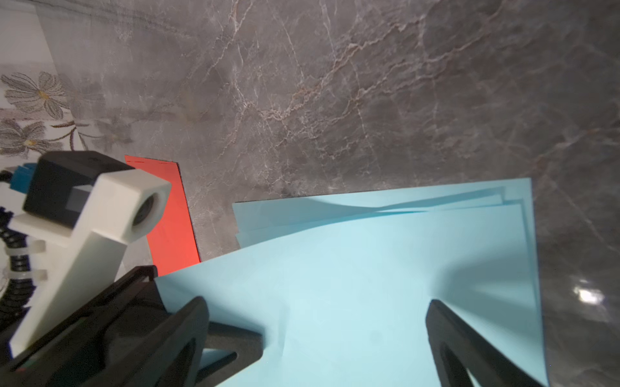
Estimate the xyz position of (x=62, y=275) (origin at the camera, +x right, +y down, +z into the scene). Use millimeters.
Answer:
(-117, 38, 101)

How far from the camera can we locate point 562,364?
84mm

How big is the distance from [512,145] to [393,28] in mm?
62

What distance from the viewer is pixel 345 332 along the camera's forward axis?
133 millimetres

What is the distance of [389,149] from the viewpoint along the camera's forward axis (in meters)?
0.102

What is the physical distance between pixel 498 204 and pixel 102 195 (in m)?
0.173

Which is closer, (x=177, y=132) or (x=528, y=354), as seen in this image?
(x=528, y=354)

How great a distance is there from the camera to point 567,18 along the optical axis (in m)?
0.064

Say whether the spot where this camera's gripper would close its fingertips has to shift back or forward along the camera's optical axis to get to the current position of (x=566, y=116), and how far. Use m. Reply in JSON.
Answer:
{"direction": "back", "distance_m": 0.027}

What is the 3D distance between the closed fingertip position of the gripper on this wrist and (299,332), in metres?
0.070

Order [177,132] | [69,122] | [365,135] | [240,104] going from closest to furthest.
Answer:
[365,135], [240,104], [177,132], [69,122]

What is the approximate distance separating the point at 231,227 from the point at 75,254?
4.25 inches

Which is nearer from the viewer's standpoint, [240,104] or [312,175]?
[312,175]

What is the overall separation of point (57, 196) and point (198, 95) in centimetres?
11.5

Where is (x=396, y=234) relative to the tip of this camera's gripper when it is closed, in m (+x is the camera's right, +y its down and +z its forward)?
(0.041, -0.029, 0.014)

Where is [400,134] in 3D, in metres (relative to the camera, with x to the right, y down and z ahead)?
(0.039, -0.022, 0.098)

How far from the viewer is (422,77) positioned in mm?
88

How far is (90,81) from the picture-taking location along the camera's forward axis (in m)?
0.361

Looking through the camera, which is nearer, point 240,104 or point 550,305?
point 550,305

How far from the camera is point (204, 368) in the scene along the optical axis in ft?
0.447

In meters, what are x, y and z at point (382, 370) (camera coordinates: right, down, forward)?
(0.040, 0.099, 0.127)

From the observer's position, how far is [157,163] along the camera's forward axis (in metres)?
0.273

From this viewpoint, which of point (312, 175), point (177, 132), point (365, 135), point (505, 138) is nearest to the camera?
point (505, 138)

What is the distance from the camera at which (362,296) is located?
125 millimetres

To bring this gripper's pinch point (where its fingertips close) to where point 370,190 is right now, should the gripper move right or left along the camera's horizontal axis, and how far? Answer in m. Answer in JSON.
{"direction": "right", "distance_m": 0.029}

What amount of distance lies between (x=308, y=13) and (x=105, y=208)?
0.134 m

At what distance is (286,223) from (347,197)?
53mm
